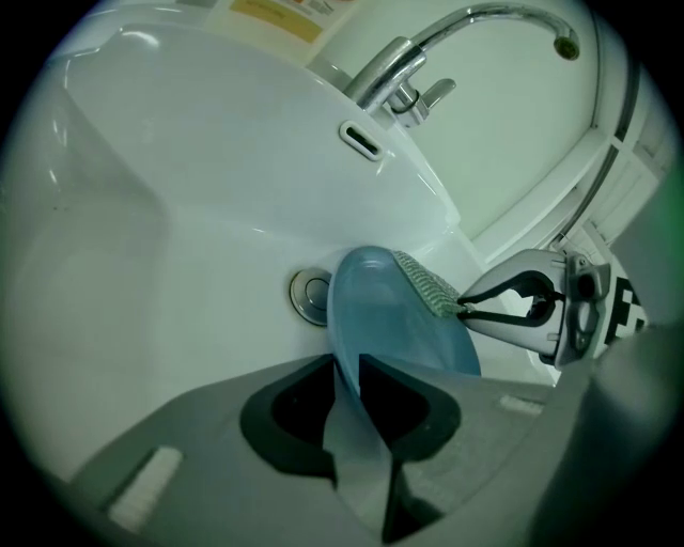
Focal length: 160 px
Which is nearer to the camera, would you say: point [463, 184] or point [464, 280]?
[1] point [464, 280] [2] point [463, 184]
1
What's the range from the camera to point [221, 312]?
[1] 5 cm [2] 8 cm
2
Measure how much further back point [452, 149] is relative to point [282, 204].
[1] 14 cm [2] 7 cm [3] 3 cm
1
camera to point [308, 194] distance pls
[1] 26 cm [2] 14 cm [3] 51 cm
2
